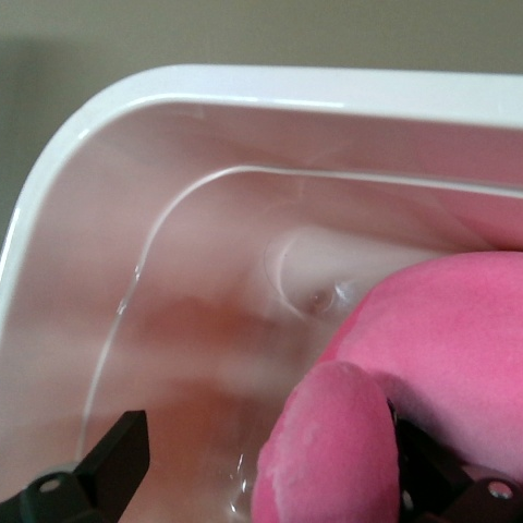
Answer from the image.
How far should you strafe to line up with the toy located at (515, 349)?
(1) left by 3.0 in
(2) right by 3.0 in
(2)
